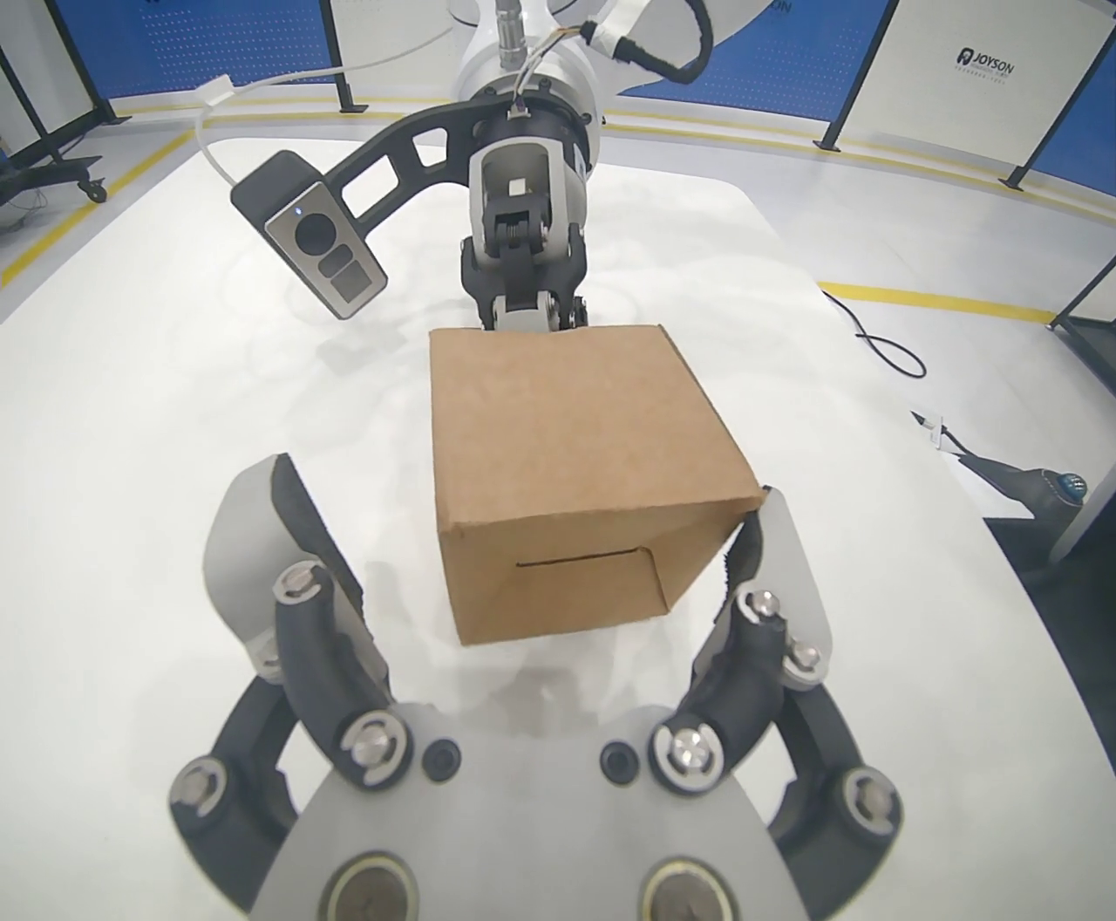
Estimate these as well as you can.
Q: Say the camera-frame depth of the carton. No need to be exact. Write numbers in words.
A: Eleven centimetres.
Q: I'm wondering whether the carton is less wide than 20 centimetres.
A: Yes.
